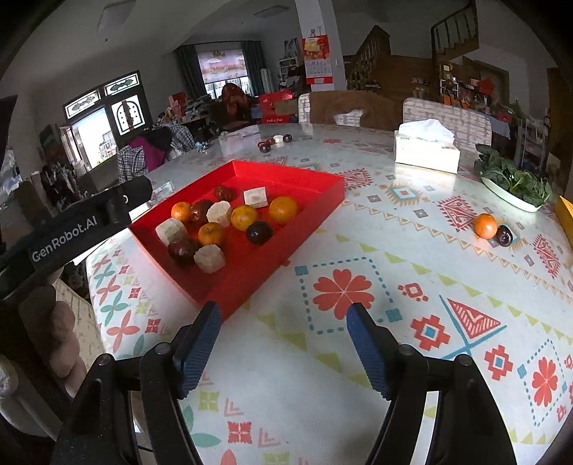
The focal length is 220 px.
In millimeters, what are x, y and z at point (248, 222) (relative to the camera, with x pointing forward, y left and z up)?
(253, 40, 29)

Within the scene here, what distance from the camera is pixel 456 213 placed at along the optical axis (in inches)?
9.45

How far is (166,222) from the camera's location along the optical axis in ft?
0.860

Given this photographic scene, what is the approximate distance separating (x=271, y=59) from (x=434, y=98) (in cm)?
557.2

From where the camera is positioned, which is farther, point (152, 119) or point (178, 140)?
point (152, 119)

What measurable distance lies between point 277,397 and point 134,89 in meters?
5.894

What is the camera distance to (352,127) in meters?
0.658

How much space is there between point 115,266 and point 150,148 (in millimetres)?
946

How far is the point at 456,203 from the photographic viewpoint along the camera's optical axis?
0.257 meters

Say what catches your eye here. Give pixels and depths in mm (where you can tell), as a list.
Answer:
- dark fruit [504,235]
- red tray [322,186]
- tissue box [425,150]: 330 mm

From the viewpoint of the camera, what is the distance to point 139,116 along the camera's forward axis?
3.585 m

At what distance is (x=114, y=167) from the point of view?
11.377 feet

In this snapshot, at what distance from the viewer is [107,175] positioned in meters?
3.382

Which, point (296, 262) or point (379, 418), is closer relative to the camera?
point (379, 418)

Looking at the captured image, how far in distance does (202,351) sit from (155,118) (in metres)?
5.716

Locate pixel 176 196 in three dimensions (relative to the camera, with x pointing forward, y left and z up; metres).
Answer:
(0.333, 0.180, 0.085)

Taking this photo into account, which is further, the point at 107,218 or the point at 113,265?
the point at 113,265

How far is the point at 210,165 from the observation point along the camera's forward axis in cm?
53.4
